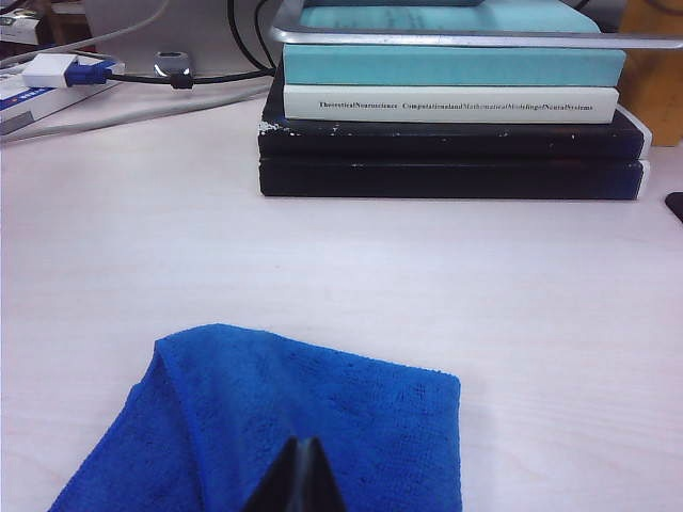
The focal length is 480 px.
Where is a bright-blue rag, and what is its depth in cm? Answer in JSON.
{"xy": [224, 394], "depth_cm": 19.9}
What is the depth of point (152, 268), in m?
0.312
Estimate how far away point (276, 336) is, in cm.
22.3
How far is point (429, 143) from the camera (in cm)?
36.7
